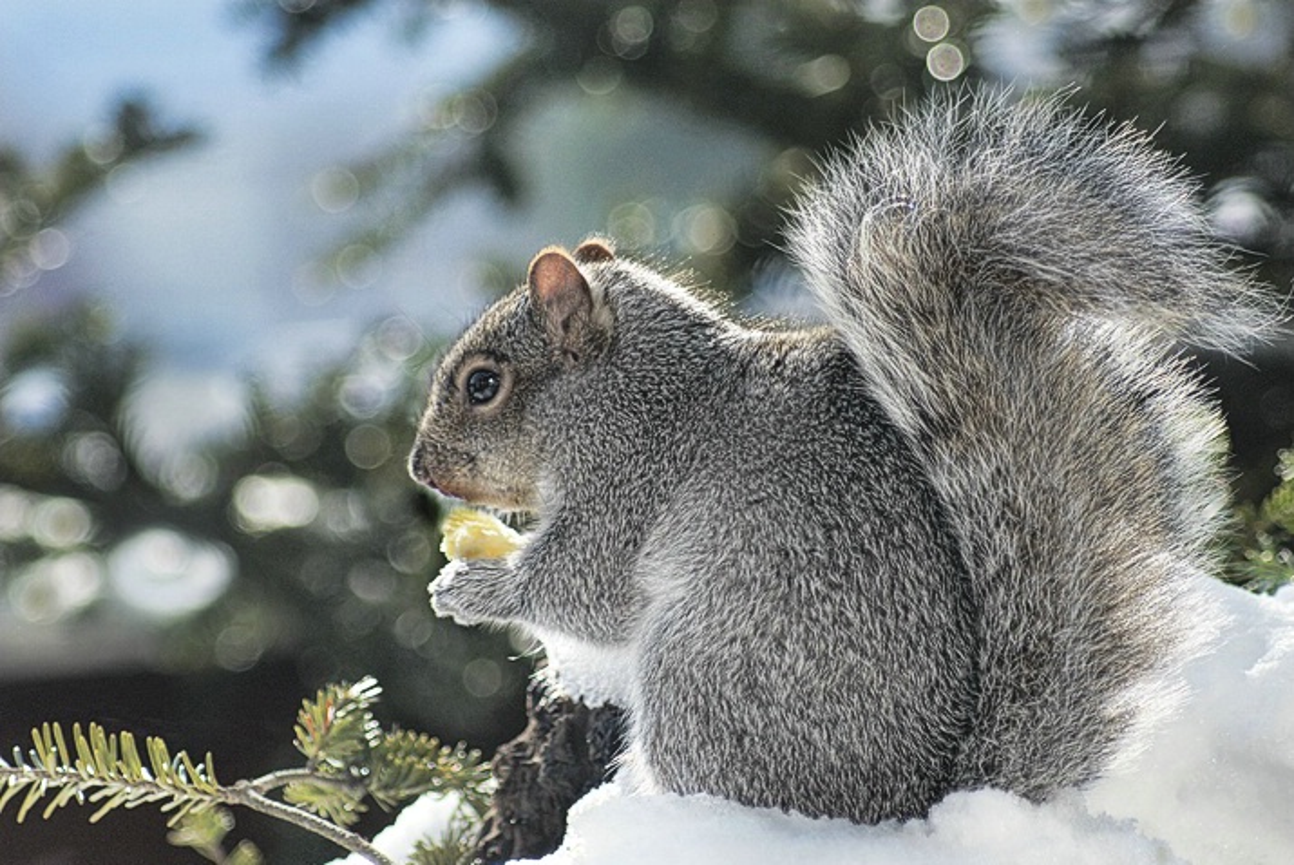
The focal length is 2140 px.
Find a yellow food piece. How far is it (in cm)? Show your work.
Pixel: (476, 536)
Edges: (440, 529), (520, 543)
Apparent size = √((520 − 440)² + (543 − 529)²) = 81 px
Physical size ≈ 2.4 cm
Depth = focal length × physical size / apparent size = 2140 × 2.4 / 81 = 63.4 cm
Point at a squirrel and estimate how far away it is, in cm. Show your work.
Pixel: (875, 469)
Edges: (440, 614), (1273, 317)
Apparent size = √((1273 − 440)² + (614 − 317)²) = 884 px
Physical size ≈ 21.2 cm
Depth = focal length × physical size / apparent size = 2140 × 21.2 / 884 = 51.3 cm
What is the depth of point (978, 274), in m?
0.510
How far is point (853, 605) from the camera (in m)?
0.507
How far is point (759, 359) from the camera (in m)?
0.565
